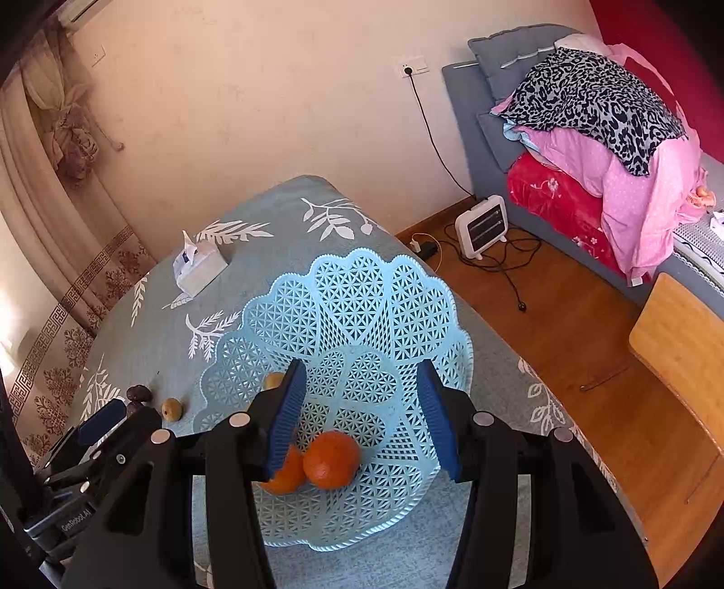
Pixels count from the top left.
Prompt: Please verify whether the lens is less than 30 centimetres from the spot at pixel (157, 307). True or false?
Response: False.

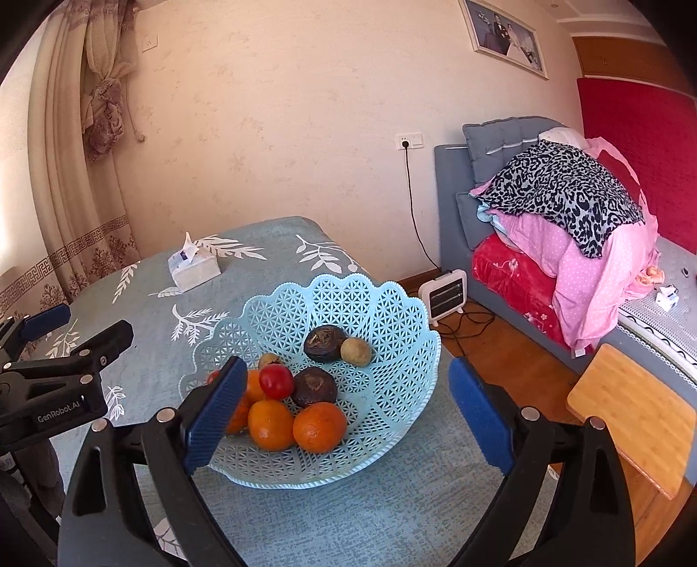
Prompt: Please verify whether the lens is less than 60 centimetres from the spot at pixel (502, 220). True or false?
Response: False.

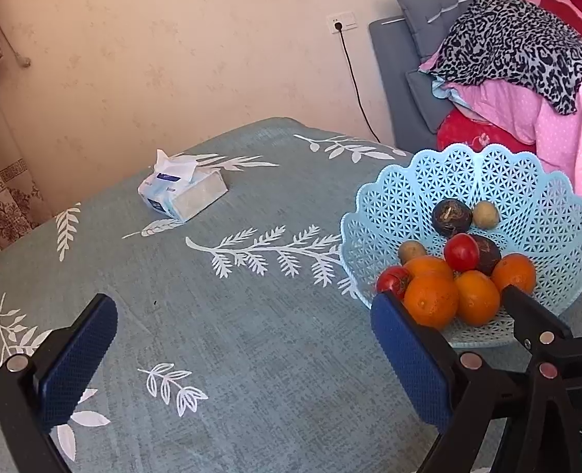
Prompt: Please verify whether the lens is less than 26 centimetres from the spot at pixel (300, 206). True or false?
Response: False.

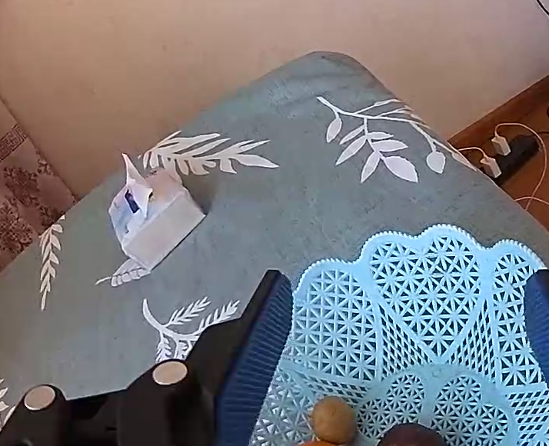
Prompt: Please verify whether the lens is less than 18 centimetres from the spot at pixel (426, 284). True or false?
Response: False.

